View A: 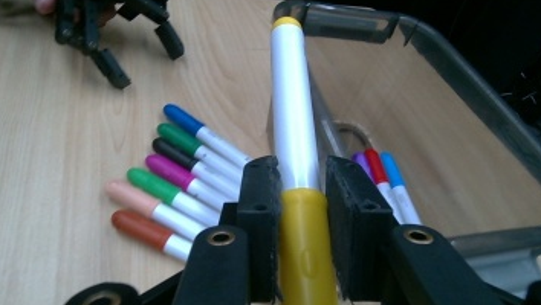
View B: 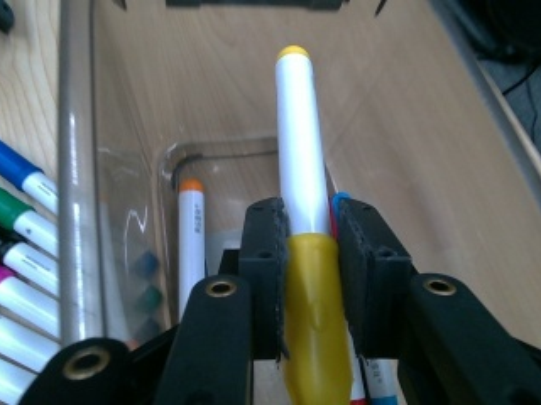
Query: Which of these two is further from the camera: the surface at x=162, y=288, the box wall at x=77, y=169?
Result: The surface at x=162, y=288
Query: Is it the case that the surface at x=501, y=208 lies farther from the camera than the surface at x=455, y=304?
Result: Yes
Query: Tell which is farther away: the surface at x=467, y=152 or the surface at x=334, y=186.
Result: The surface at x=334, y=186
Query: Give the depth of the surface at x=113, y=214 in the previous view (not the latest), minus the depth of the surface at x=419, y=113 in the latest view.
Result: 2.2 inches
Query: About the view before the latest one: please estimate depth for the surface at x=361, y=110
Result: 15.1 inches
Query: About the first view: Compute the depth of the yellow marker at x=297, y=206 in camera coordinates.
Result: 3.7 inches
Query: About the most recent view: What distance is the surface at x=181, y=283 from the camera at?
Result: 8.3 inches
